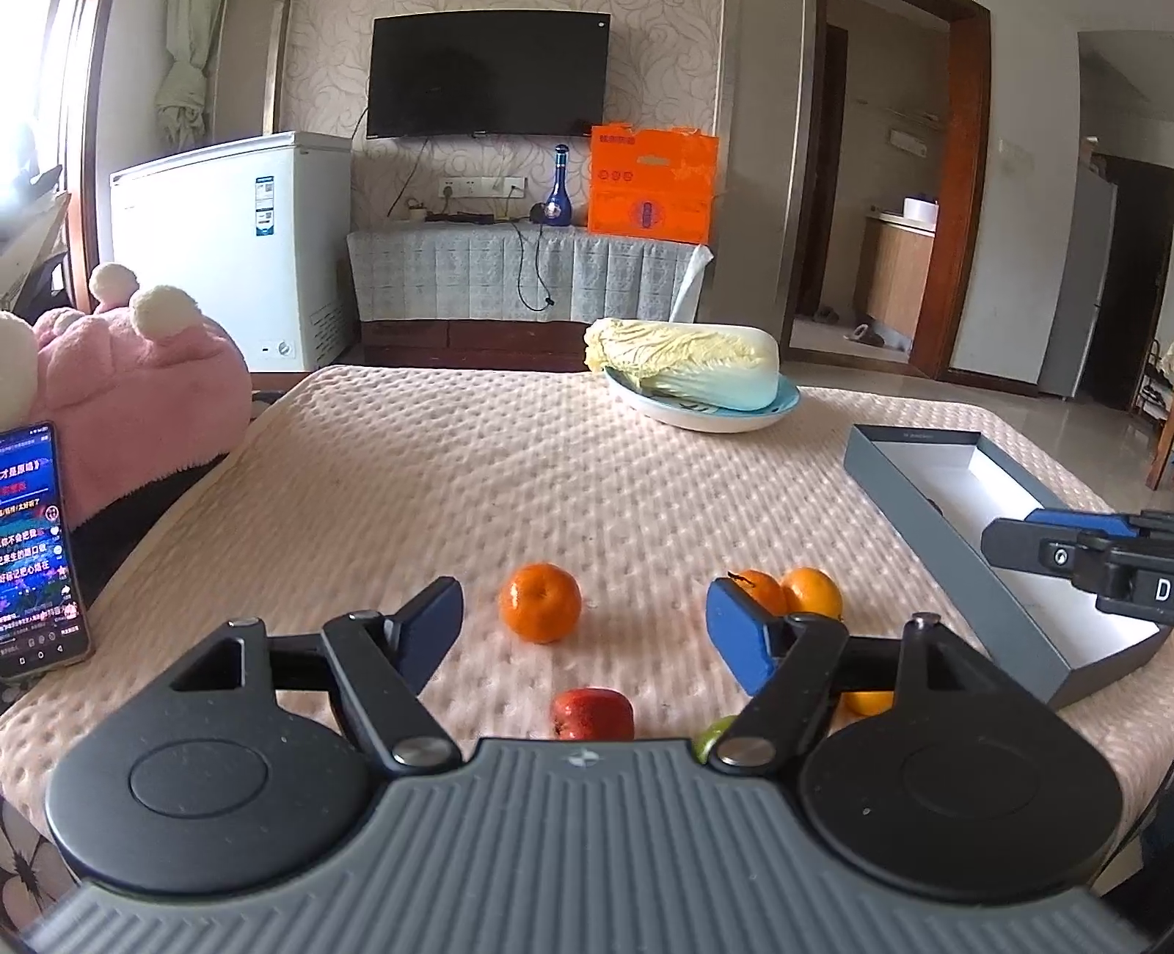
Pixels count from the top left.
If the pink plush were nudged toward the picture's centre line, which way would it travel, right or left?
right
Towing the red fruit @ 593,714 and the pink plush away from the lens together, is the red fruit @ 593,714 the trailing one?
yes
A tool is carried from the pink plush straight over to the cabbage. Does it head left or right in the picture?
right
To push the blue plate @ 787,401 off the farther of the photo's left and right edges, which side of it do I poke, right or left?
right
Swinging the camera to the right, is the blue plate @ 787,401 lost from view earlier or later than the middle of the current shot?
later
